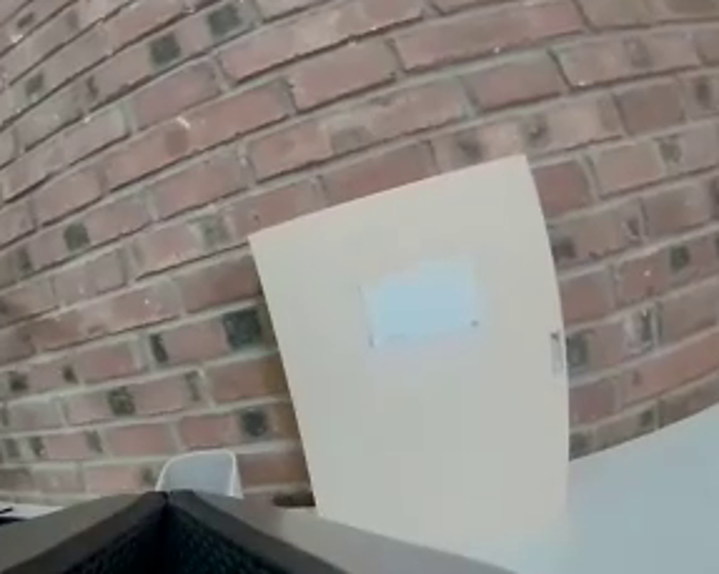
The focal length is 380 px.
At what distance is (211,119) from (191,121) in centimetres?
2.4

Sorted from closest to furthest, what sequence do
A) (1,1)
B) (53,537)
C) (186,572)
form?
(53,537)
(186,572)
(1,1)

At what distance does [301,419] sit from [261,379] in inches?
3.99

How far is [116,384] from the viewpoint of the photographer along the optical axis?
0.401 m

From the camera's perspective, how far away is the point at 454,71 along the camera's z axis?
0.404m

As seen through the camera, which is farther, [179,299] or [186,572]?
[179,299]

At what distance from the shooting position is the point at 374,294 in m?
0.323

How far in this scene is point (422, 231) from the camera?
320mm

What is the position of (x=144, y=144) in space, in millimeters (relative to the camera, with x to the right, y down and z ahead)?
(-235, -174, 376)

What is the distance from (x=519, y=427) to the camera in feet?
1.126

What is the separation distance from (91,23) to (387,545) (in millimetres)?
587

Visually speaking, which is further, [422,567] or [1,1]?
[1,1]

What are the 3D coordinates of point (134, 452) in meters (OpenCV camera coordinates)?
(-0.280, 0.227, 0.413)

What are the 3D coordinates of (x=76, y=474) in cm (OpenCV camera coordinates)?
(-38.8, 28.9, 40.9)

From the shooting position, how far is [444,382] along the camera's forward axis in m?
0.334

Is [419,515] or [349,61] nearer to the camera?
[419,515]

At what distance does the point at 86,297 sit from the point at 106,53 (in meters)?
0.322

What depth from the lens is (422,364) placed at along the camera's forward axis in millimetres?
331

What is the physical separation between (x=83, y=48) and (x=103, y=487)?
0.627m

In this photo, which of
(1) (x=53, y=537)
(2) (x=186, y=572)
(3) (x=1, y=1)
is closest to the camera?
(1) (x=53, y=537)

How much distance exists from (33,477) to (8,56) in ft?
2.236

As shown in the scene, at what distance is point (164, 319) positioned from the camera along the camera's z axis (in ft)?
1.312

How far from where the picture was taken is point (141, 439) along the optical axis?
1.352 feet
